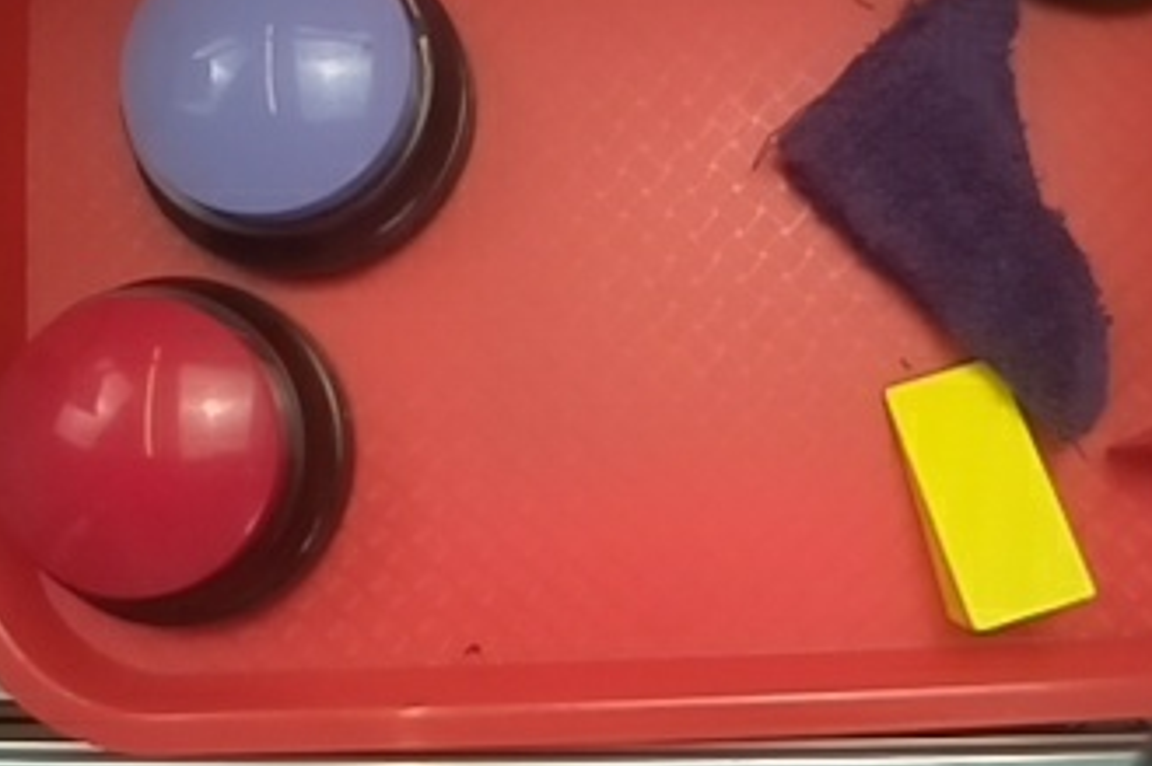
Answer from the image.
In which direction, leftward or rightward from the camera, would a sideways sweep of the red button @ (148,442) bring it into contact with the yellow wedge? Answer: Rightward
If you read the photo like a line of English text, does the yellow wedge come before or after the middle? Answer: After
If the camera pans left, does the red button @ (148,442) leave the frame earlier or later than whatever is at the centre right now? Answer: Later
